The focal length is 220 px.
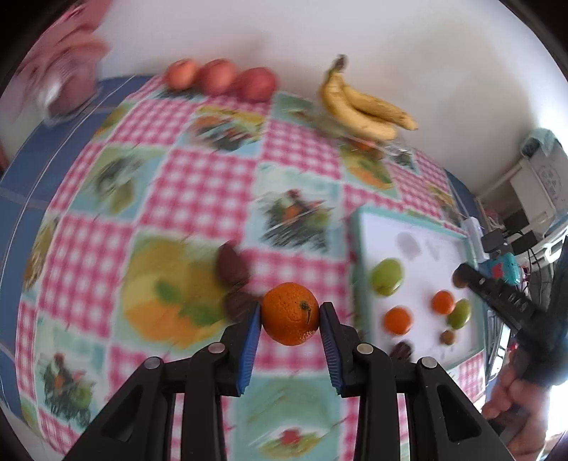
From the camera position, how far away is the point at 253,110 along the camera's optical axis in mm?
328

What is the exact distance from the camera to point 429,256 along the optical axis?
1.025 feet

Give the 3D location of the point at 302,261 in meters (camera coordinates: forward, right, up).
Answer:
(0.242, 0.017, -0.013)

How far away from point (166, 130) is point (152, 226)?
0.163 meters

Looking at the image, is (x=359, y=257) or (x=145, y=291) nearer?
(x=145, y=291)

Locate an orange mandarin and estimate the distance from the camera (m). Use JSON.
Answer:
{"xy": [290, 313], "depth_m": 0.106}

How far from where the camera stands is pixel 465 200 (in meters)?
0.489

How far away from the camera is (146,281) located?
7.09 inches

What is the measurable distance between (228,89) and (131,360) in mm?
441

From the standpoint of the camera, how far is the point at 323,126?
0.322m

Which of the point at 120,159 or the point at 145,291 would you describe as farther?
the point at 120,159

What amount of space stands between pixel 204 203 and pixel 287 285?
0.162 meters

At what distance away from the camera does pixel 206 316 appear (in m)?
0.188

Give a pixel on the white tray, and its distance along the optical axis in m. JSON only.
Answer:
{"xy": [440, 244], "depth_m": 0.336}

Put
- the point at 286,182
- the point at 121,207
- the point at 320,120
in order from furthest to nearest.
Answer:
the point at 320,120
the point at 286,182
the point at 121,207

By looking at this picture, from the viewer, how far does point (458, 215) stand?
417 millimetres

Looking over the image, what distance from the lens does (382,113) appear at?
1.044ft

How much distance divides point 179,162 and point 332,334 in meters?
0.267

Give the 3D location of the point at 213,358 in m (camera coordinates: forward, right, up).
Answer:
(0.067, -0.026, -0.038)
